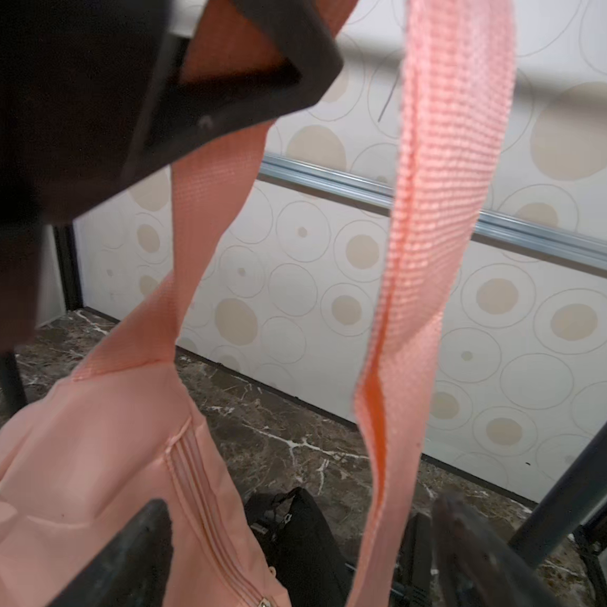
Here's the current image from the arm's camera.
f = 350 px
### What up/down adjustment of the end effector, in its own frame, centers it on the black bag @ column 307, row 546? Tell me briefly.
Around 30.5 centimetres down, I think.

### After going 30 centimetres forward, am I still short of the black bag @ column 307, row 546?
Nope

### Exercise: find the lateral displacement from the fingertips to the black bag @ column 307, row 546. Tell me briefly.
Probably 0.5 centimetres to the right.

